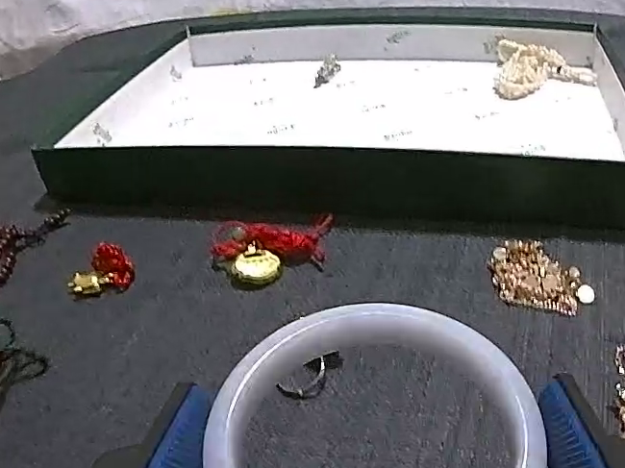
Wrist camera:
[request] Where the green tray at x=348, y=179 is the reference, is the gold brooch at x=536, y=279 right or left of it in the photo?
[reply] Right
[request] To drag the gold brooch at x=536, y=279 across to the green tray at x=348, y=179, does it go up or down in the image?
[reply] Up
